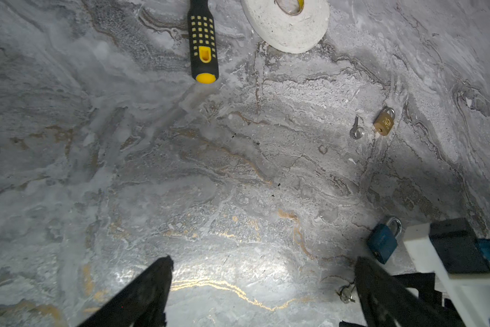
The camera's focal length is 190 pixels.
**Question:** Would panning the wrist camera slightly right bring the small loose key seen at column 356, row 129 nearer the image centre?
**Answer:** Yes

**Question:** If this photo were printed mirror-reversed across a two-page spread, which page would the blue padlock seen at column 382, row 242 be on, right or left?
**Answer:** Left

